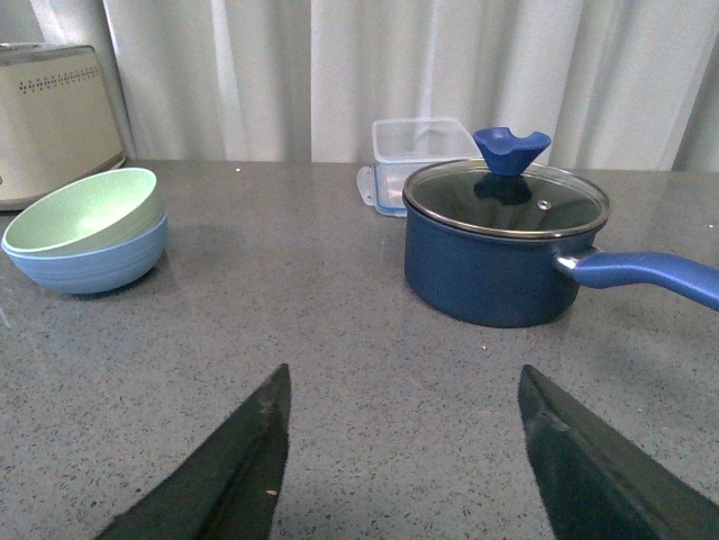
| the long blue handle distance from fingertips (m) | 0.23 |
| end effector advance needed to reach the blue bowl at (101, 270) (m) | 0.25 |
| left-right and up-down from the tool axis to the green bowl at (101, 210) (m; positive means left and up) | (+0.27, -0.10) |
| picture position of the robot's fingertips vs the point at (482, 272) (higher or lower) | lower |
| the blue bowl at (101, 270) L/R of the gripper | left |
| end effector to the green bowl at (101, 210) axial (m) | 0.34 |
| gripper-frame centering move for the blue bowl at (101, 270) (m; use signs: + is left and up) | (+0.22, -0.11) |
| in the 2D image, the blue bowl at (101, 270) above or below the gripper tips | above |
